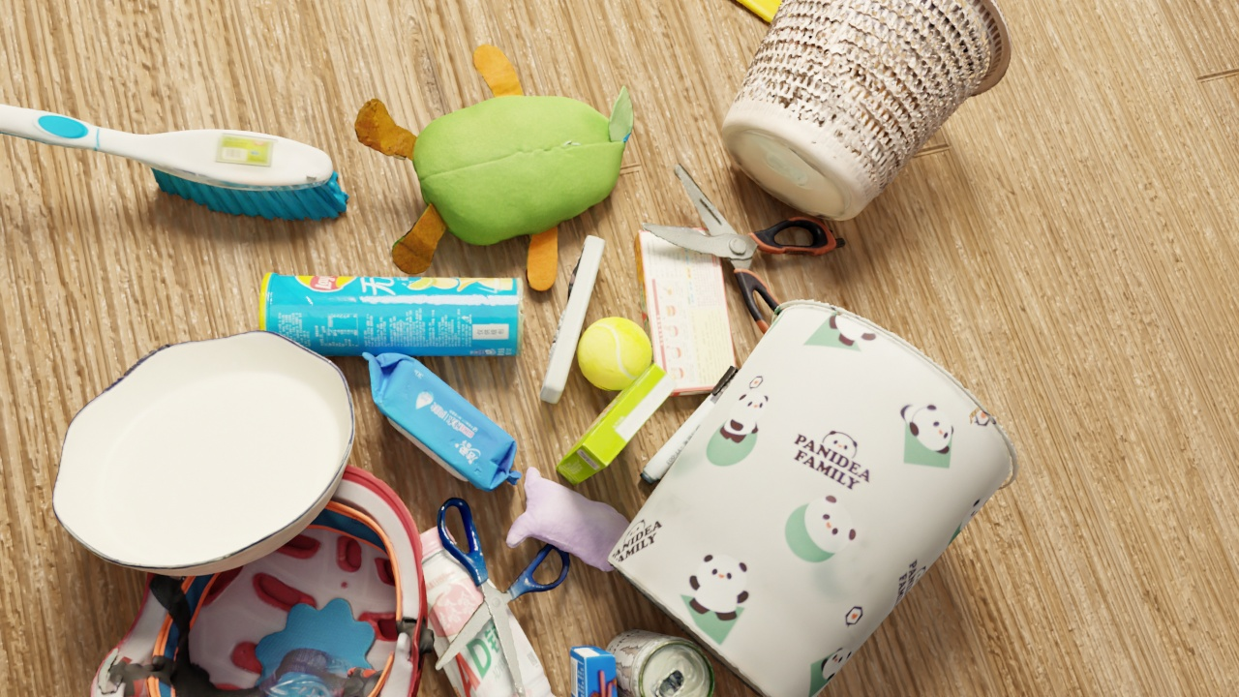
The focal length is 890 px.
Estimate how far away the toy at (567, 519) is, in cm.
74.6
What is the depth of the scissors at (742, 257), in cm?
83.2
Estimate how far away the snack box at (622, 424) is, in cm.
71.6
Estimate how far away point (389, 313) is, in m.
0.718
